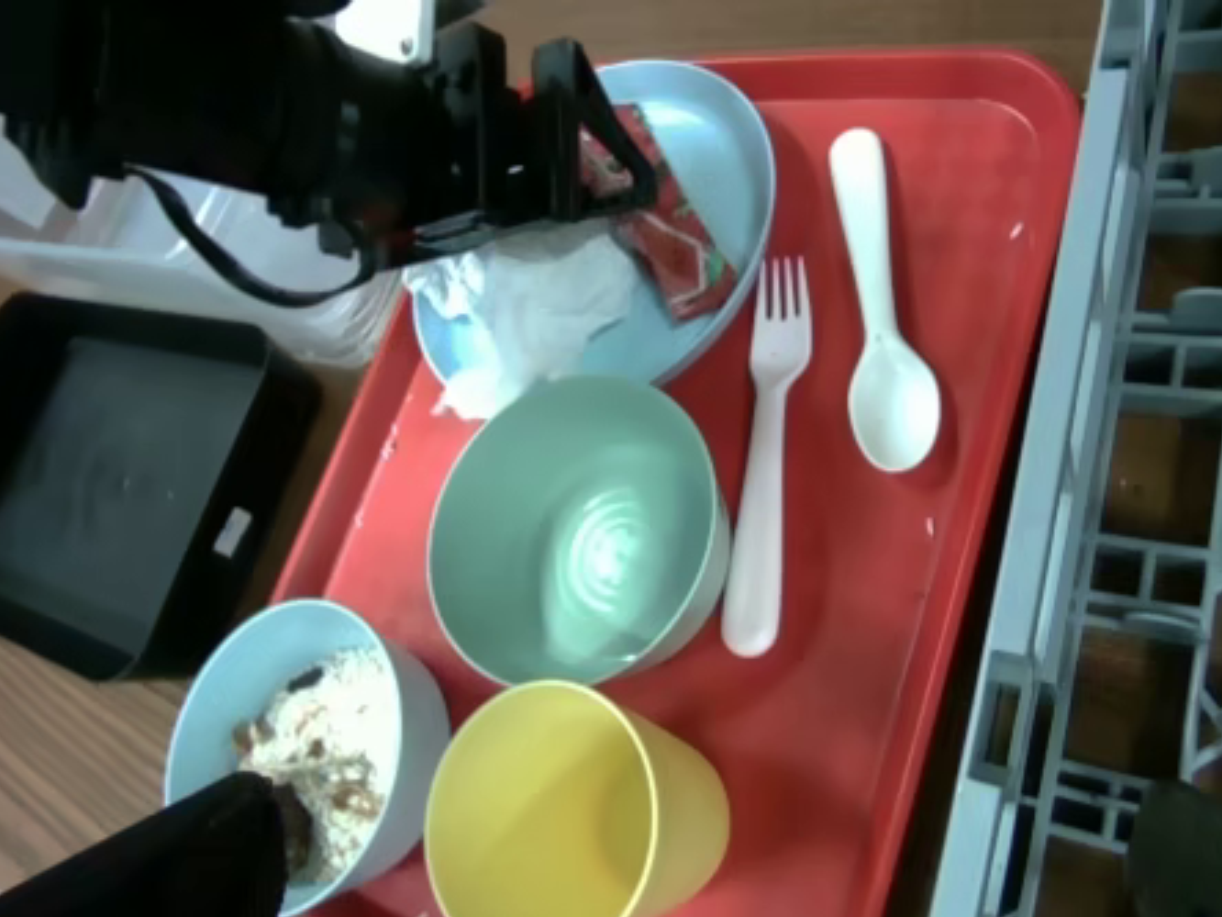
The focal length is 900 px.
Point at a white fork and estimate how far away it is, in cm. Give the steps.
Position in the image: (785, 307)
Edges: (747, 657), (791, 260)
Size in pixels = √((791 - 747)² + (657 - 260)²) = 399 px
True size ≈ 16.5 cm
Depth = focal length · true size / size in pixels = 900 · 16.5 / 399 = 37.2 cm
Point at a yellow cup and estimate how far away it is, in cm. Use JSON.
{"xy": [579, 802], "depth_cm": 31.0}
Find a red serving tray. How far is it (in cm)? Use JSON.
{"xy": [810, 717], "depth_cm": 31.5}
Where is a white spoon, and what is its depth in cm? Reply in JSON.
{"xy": [895, 397], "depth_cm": 33.4}
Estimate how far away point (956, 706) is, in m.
0.296
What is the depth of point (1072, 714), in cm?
28.3
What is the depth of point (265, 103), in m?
0.260
